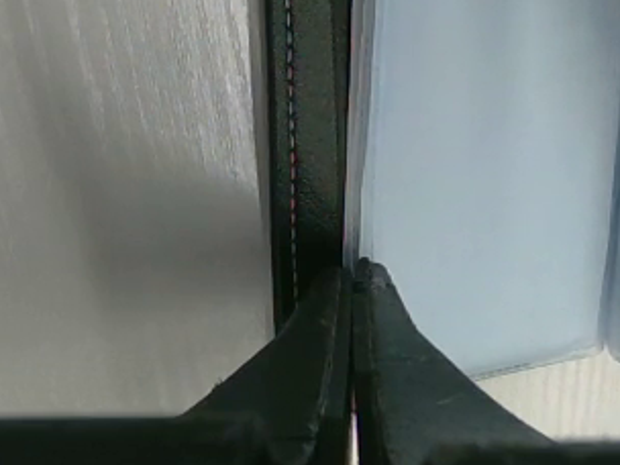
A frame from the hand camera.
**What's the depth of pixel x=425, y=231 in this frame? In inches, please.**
6.0 inches.

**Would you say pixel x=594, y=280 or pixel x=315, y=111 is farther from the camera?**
Pixel x=594, y=280.

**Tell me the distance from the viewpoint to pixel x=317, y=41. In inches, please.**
5.2 inches.

